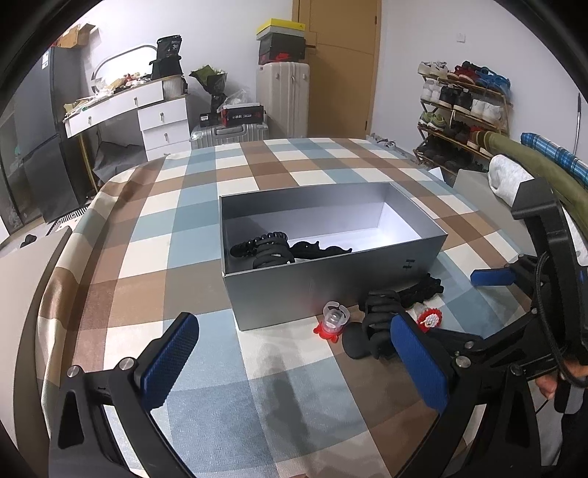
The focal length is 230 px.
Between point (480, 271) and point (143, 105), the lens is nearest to point (480, 271).
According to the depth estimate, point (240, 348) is 152 mm from the camera.
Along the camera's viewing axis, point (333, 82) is 1632 mm out.
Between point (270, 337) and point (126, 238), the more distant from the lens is point (126, 238).
